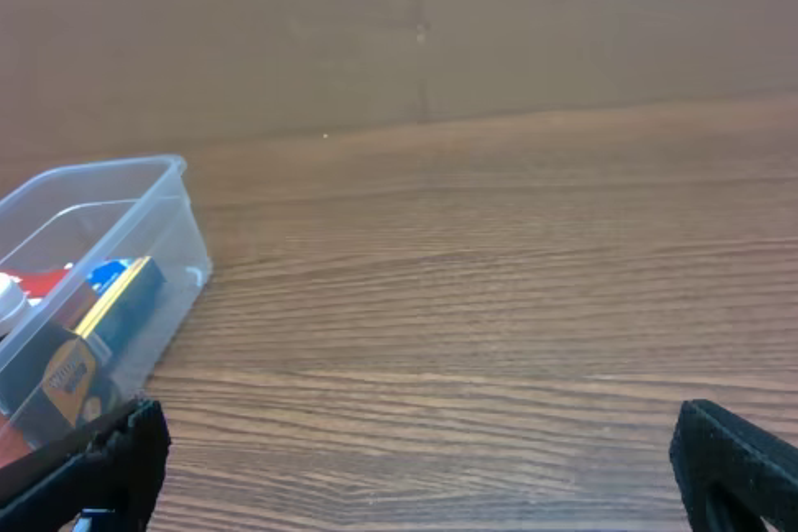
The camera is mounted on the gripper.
Q1. Estimate the straight-line distance from the gripper tips to the container near (x=97, y=212).
A1. Distance is 43.3cm.

